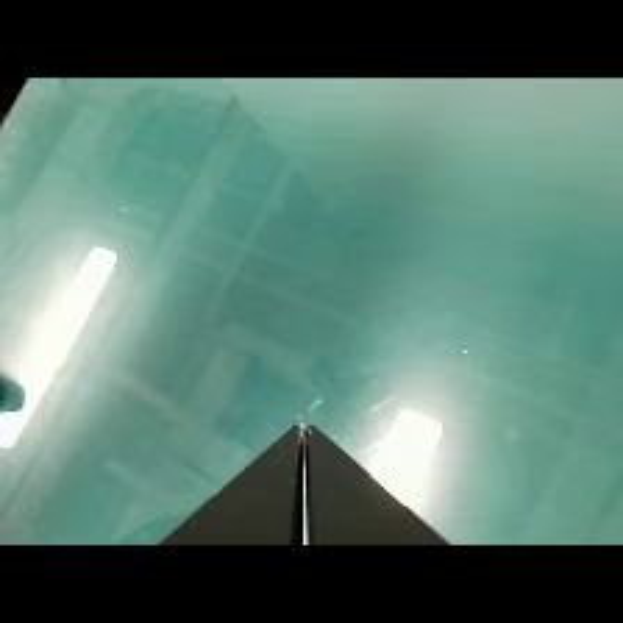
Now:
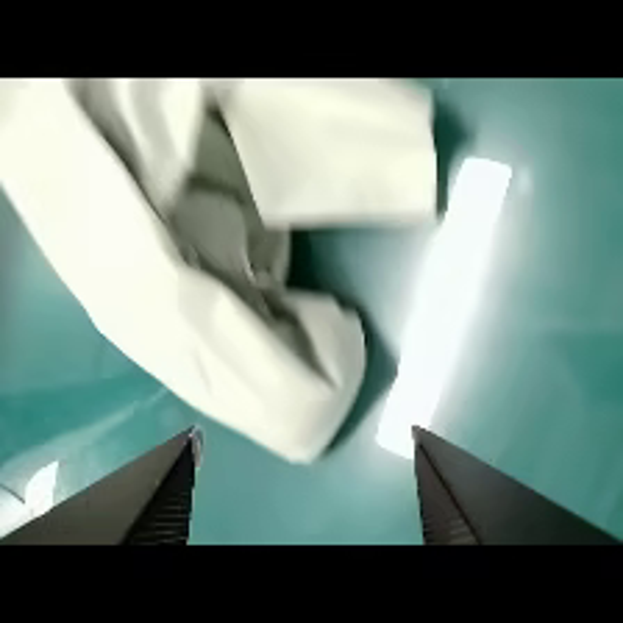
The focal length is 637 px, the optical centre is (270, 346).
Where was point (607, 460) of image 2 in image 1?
out of view
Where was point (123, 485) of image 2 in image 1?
on the gripper
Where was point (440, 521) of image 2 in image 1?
on the gripper
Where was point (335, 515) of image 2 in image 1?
out of view
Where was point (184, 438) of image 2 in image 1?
on the gripper
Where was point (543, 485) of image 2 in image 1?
out of view
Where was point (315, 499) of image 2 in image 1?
out of view
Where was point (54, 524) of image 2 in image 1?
on the gripper
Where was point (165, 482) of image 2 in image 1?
on the gripper
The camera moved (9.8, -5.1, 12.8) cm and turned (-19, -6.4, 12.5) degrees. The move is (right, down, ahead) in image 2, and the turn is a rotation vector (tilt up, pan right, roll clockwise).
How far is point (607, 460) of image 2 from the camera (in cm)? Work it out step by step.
Match in image 1: out of view, so can't triangulate
Estimated depth ≈ 27.9 cm
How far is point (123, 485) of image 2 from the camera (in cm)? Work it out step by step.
Match in image 1: it moves with the camera, so can't triangulate
Estimated depth ≈ 13.0 cm
